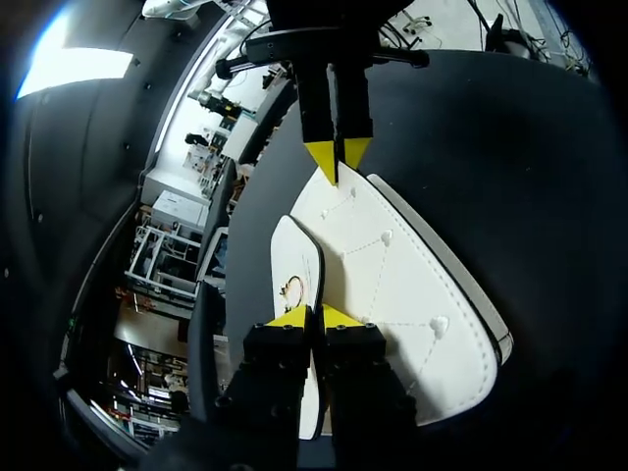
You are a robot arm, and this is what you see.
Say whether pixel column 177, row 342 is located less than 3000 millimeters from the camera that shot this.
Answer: No
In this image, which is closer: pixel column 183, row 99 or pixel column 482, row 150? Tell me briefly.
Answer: Pixel column 482, row 150, it seems.
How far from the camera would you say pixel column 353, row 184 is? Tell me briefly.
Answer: Close to 132 millimeters.
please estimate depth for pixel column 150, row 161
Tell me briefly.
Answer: About 4345 millimeters from the camera.
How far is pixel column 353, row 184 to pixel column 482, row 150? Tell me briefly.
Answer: Close to 112 millimeters.
